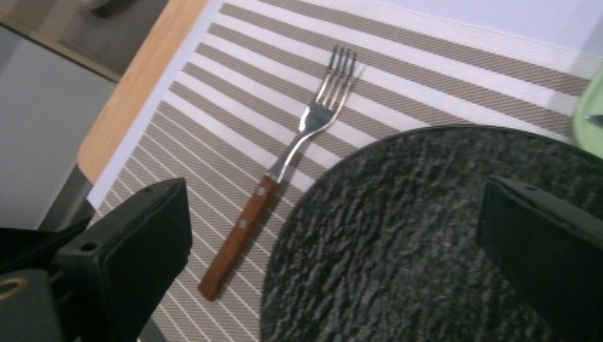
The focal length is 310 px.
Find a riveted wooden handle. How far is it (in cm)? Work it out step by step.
Pixel: (229, 254)
Endpoints: (205, 296), (274, 179)
Span in pixels = √((274 - 205)² + (296 - 179)²) = 136 px
True span ≈ 9.7 cm
Distance = focal length · true span / span in pixels = 310 · 9.7 / 136 = 22.1 cm
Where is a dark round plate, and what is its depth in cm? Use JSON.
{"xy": [381, 274], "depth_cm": 17.4}
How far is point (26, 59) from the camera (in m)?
1.003
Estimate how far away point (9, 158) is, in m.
1.055
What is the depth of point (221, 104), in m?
0.270
